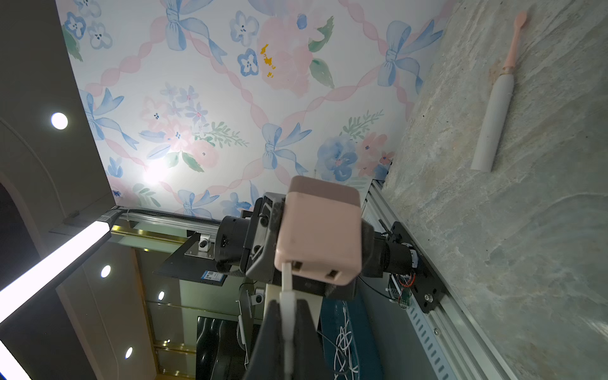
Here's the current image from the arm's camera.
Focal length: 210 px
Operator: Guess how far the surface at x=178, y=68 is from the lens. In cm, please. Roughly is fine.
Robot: About 58 cm.
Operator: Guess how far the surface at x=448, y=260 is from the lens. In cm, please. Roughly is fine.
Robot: About 38 cm.
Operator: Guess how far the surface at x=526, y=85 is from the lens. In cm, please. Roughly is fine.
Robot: About 30 cm.
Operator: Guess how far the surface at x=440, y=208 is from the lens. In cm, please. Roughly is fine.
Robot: About 42 cm.
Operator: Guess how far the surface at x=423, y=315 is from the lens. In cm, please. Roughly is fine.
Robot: About 42 cm.
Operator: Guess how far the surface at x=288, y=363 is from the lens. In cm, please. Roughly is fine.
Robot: About 7 cm.
